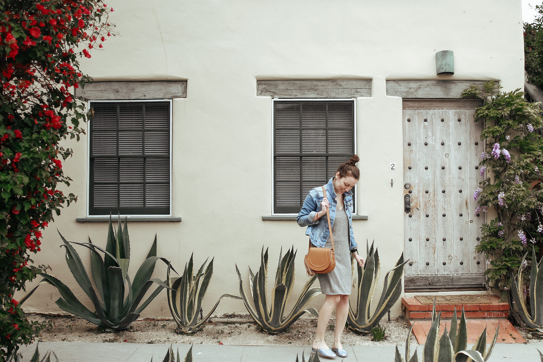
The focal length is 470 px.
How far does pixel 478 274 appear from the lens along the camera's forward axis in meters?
5.35

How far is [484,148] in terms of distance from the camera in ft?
17.7

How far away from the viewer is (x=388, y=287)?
471 cm

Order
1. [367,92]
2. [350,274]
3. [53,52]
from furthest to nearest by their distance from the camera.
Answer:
[367,92] > [350,274] > [53,52]

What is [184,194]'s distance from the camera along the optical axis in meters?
5.43

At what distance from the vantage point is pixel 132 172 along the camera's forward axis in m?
5.59

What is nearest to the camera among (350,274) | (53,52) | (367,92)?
(53,52)

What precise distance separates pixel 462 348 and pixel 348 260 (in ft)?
4.28

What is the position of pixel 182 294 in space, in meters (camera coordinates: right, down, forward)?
(-0.89, 1.15, 4.86)

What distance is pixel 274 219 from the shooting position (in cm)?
532

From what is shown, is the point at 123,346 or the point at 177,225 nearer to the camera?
the point at 123,346

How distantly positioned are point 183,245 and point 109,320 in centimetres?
107

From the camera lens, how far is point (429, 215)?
5.38 meters

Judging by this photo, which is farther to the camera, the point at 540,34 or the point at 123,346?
the point at 540,34

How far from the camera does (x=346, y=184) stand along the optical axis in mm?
3928

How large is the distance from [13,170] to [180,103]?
255cm

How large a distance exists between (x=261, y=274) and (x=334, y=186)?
4.27ft

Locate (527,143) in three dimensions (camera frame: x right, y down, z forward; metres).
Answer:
(2.86, -0.42, 5.09)

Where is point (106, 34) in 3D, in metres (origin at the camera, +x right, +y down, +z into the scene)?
(-1.82, -1.62, 5.41)

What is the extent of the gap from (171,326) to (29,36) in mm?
3254

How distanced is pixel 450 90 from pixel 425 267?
81.9 inches

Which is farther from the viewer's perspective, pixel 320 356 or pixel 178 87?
pixel 178 87

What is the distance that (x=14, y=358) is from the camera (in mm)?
3154
